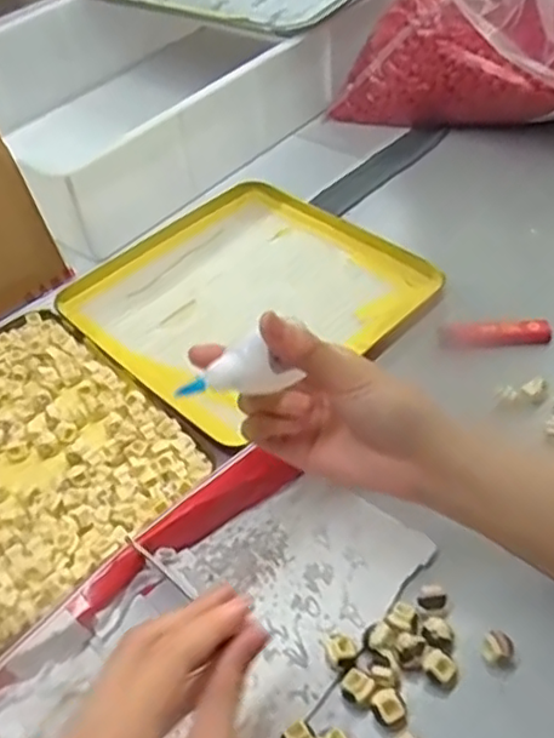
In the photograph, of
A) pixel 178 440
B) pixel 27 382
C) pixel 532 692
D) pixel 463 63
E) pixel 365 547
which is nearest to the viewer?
pixel 532 692

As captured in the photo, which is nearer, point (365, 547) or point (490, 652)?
point (490, 652)

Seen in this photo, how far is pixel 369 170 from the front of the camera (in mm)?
760

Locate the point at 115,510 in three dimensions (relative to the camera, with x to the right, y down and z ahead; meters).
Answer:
(-0.100, 0.088, 0.453)

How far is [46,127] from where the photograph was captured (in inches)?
33.36

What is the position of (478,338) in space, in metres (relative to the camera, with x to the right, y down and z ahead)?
(0.148, -0.022, 0.540)

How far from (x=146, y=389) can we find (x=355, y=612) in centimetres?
22.0

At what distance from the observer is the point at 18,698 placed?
1.253ft

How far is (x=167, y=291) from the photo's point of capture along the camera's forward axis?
0.611 m

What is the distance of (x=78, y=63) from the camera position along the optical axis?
0.876 meters

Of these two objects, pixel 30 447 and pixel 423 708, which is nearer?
pixel 423 708

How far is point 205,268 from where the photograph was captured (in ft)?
2.072

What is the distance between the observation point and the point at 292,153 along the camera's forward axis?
0.786 m

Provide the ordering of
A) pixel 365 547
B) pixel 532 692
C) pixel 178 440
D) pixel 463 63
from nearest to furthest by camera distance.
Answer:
pixel 532 692 < pixel 365 547 < pixel 178 440 < pixel 463 63

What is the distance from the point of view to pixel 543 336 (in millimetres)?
530

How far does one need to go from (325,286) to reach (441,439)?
25.3 centimetres

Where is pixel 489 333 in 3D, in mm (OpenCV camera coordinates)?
(155, -26, 538)

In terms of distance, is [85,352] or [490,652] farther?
[85,352]

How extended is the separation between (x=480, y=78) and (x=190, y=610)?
568 mm

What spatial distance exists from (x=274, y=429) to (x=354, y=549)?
9.8 centimetres

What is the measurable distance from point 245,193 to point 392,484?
1.286 feet

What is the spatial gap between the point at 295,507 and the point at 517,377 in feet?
0.646

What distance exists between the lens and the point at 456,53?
0.677 metres
